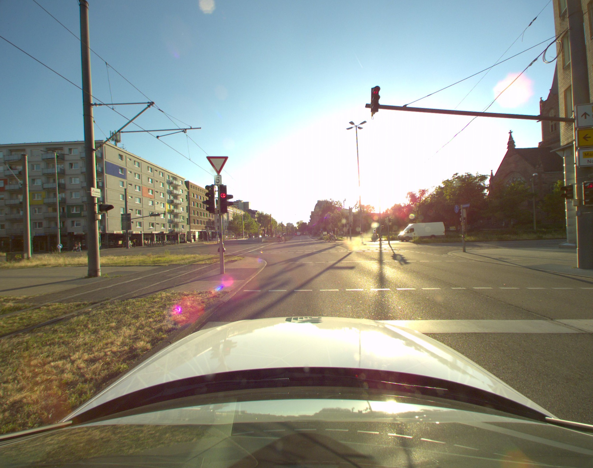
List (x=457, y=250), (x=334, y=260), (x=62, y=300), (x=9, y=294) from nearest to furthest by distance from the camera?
(x=62, y=300)
(x=9, y=294)
(x=334, y=260)
(x=457, y=250)

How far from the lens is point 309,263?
1132cm

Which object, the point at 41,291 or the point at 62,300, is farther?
the point at 41,291

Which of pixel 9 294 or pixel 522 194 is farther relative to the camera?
pixel 522 194

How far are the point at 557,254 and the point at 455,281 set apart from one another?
9.88 meters

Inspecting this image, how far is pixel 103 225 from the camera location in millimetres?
43455

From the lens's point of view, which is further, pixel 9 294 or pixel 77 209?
pixel 77 209

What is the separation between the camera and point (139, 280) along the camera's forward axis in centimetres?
824

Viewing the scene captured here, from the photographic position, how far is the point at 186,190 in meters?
73.5

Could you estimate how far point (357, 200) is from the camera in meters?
33.2

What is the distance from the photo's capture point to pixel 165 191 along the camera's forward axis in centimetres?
6252

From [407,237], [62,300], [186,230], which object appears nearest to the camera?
[62,300]

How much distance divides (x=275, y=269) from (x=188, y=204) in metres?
75.4

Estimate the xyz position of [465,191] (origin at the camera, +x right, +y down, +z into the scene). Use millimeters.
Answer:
(30238, -7432, 40621)

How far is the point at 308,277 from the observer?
25.2ft

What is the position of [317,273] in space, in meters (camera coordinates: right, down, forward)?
(0.67, 1.54, 8.53)

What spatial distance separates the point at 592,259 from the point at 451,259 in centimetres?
508

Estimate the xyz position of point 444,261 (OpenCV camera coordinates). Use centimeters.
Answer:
(757, 148, 1167)

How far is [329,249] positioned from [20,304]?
718 inches

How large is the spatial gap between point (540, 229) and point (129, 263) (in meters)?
61.8

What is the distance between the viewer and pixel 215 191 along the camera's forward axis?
876cm

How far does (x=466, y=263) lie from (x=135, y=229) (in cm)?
6071

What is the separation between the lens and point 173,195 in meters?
66.1
